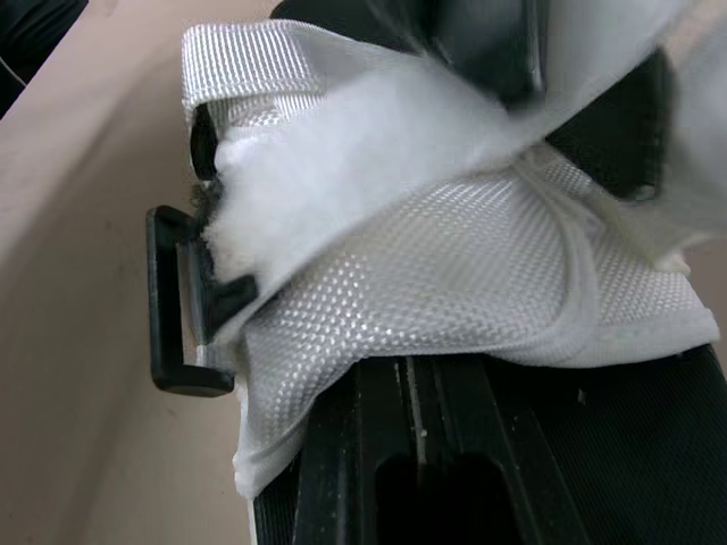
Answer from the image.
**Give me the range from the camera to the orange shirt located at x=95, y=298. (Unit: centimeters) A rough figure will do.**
not in view

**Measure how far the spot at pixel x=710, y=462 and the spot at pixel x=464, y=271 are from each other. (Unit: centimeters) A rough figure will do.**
6 cm

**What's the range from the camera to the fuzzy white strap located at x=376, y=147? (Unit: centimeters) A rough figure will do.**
7 cm

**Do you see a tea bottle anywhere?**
no

